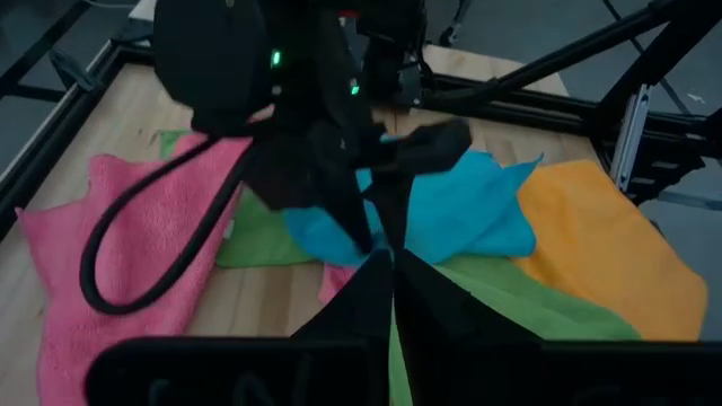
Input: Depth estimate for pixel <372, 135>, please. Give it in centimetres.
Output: About 25.9 cm
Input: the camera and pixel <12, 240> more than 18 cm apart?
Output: Yep
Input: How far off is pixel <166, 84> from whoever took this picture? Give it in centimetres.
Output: About 18.1 cm
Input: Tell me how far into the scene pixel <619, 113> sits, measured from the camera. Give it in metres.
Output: About 0.555 m
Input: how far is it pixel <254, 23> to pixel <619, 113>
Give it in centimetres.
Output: About 59.6 cm
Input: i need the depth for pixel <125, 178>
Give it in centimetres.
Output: About 36.4 cm
